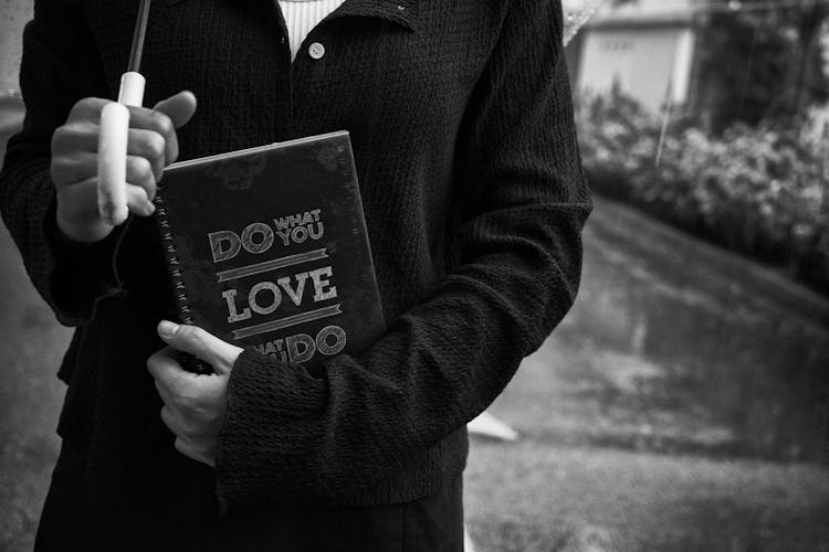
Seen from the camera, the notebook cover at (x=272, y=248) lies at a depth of 96.6 centimetres.
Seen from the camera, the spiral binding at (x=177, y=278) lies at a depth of 94.8 centimetres.
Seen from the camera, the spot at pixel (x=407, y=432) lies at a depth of 97.5 centimetres.
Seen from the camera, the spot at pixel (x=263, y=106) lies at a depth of 100.0 centimetres.
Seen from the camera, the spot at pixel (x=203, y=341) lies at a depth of 95.2 centimetres.
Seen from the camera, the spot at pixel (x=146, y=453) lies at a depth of 104.6 centimetres.
